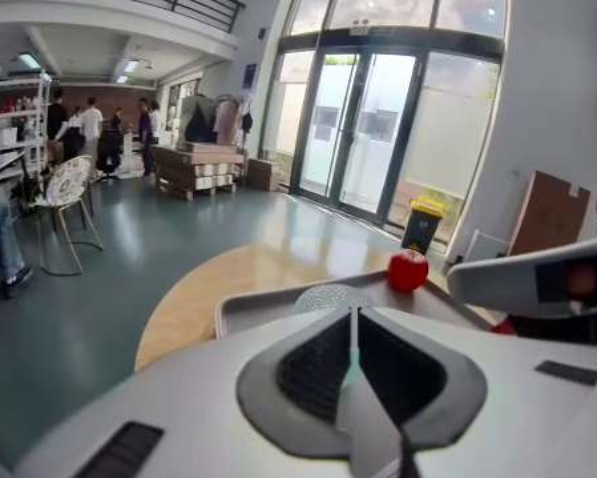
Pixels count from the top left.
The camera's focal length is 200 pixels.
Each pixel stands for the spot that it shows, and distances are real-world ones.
Input: The spot at (293, 139) and the spot at (419, 209): distance? Roughly is fine.
Output: 231 centimetres
Input: Is the gap between the camera and the spot at (213, 225) smaller than 90 centimetres? Yes or no?
Output: no
Input: Depth of the cup @ (319, 300) from the viewer? Roughly is fine.
Output: 18 centimetres
Input: How much depth separates the spot at (419, 209) from the spot at (289, 205)? Roughly is fine.
Output: 102 centimetres
Input: Measured from the camera, is the spot at (293, 139) farther than the spot at (434, 93)? Yes or no?
Output: yes
Input: The cup @ (319, 300) from the spot at (423, 44), distance? Roughly is fine.
Output: 309 centimetres
Input: Quick one: depth of the spot at (458, 153)? Roughly is fine.
Output: 171 centimetres
